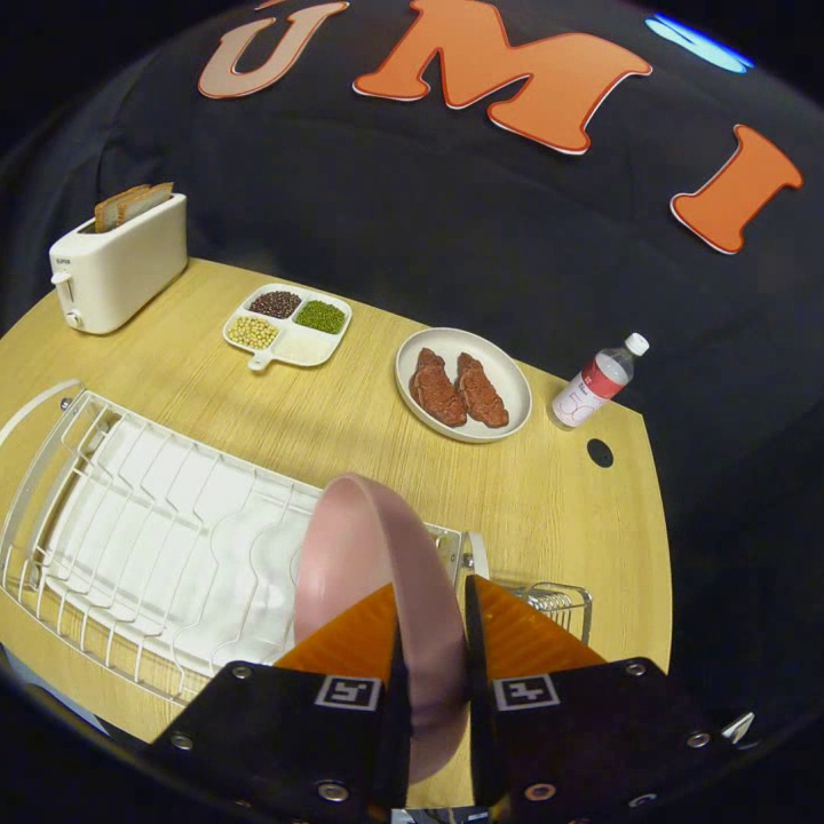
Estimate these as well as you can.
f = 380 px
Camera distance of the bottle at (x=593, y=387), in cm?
Depth: 45.2 cm.

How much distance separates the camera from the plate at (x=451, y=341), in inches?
It's 21.2 in away.

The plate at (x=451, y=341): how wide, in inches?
I'd estimate 7.8 in.

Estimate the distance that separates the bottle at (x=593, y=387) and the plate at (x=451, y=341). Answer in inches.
8.6 in

